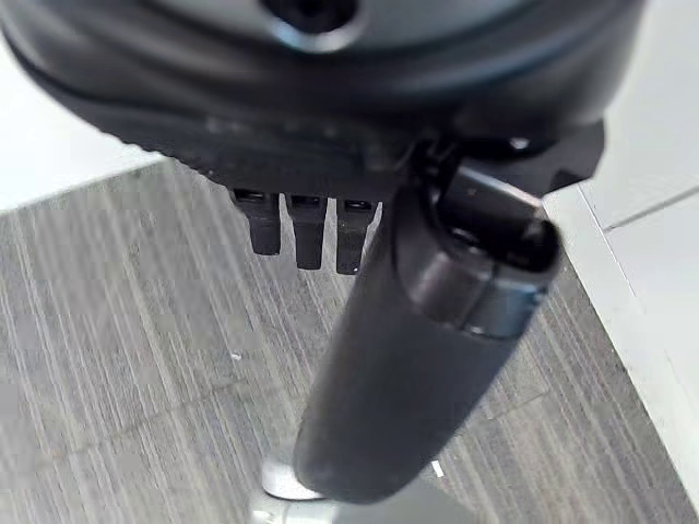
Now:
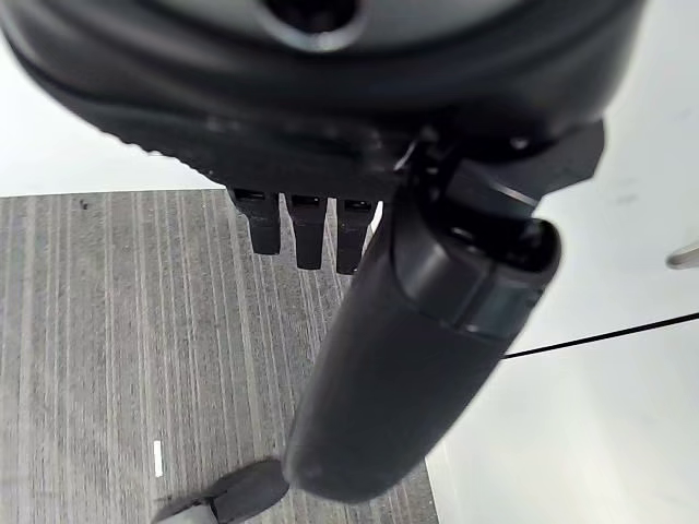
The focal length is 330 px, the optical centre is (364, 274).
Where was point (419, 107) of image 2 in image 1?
on the gripper
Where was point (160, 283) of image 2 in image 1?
hidden
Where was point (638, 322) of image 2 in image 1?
out of view
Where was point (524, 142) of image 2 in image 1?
on the gripper
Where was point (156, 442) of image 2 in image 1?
hidden
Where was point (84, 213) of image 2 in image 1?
hidden
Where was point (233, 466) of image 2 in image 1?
hidden
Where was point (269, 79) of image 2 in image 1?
on the gripper
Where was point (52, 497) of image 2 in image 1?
[282, 416]
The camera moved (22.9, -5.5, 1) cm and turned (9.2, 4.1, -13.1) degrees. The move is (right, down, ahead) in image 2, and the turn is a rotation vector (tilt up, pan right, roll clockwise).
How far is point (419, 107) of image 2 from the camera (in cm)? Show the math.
Same point in image 1: it moves with the camera, so can't triangulate
Estimated depth ≈ 4.4 cm
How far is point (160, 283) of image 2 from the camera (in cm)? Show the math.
Same point in image 1: hidden, so can't triangulate
Estimated depth ≈ 59.5 cm
